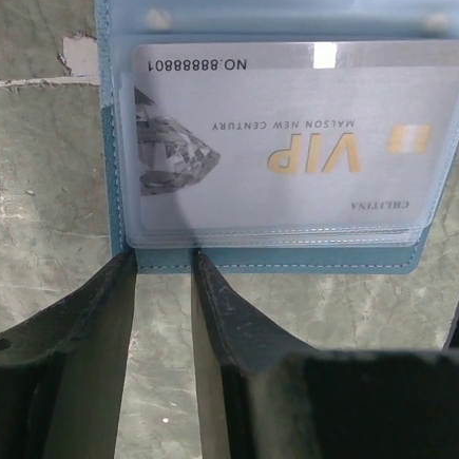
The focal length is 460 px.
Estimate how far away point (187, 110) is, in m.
0.119
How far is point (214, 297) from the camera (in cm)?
10.2
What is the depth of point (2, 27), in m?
0.116
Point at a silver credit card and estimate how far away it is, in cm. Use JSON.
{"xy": [298, 134], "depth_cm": 12.3}
